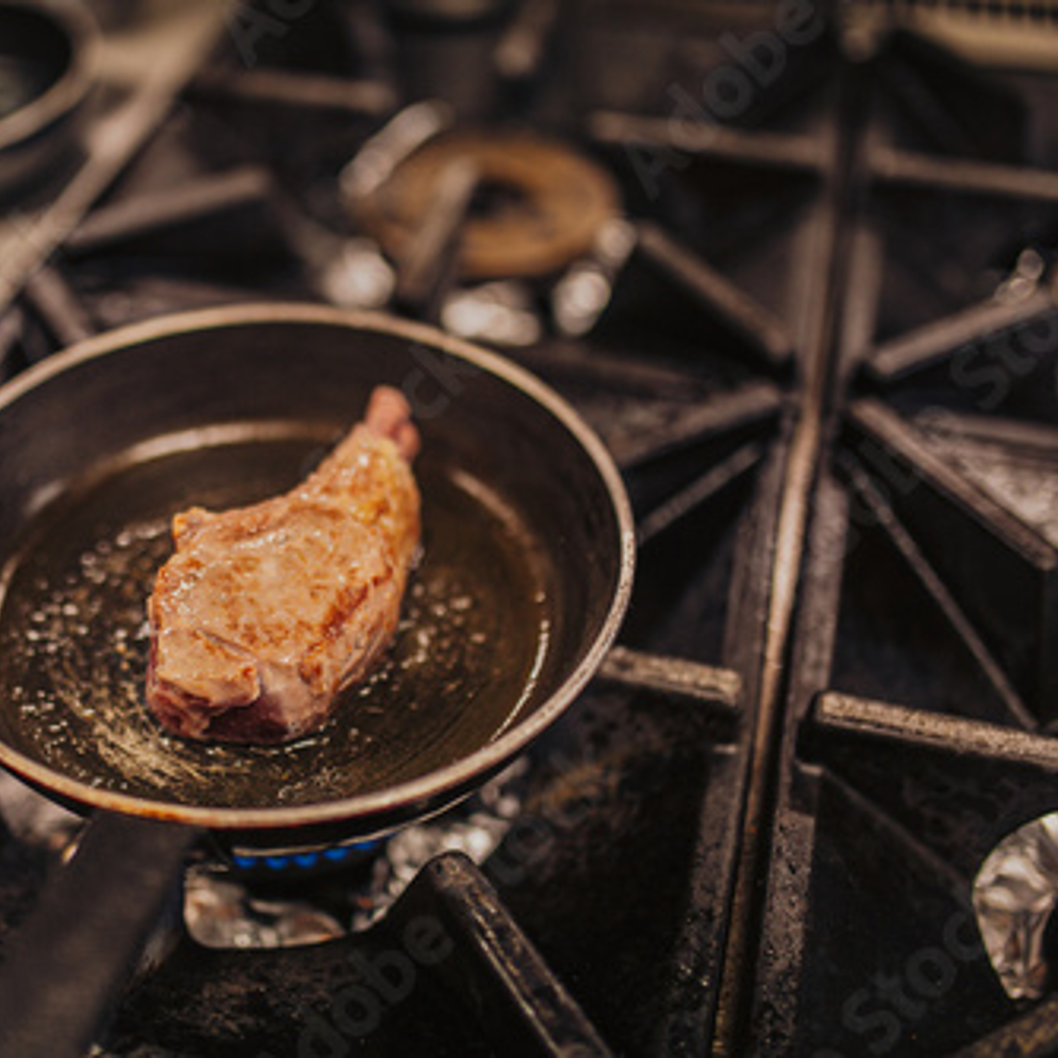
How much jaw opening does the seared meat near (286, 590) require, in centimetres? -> 8.1 centimetres
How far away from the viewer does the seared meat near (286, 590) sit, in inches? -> 18.4 inches
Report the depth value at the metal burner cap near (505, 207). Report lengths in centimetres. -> 72.3 centimetres
